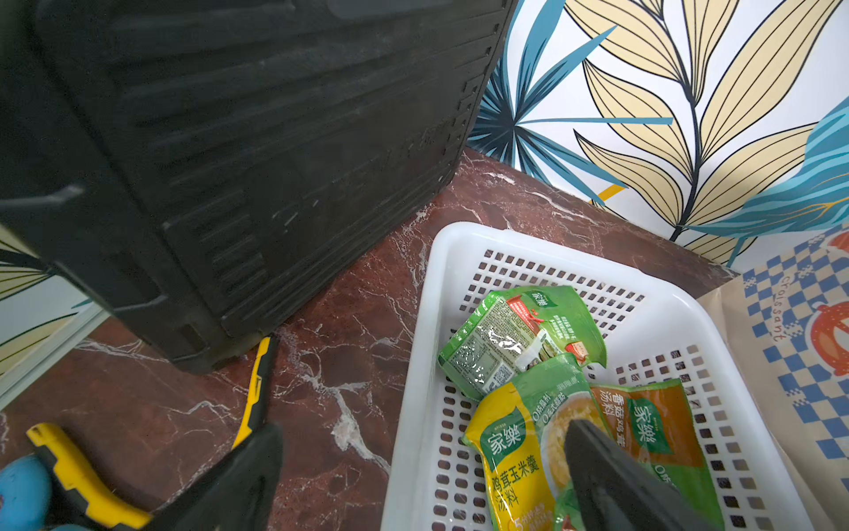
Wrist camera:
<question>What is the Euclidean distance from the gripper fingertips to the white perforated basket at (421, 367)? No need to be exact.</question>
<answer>Approximately 88 millimetres.</answer>
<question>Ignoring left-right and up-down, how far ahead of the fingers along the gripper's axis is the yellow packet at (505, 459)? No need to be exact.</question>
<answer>Approximately 80 millimetres.</answer>
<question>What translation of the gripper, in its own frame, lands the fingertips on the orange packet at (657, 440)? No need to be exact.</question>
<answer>205 millimetres right, 158 millimetres down, 104 millimetres forward.</answer>
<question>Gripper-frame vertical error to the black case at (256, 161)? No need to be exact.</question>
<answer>64 millimetres up.</answer>
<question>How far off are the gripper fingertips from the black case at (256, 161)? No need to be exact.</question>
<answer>Approximately 139 millimetres.</answer>
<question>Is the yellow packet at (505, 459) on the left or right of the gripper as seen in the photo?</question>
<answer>Right.</answer>
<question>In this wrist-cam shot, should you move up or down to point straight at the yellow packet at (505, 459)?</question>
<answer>Down.</answer>
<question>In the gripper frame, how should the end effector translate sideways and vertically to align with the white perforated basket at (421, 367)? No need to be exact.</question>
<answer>2 millimetres left, 47 millimetres down.</answer>
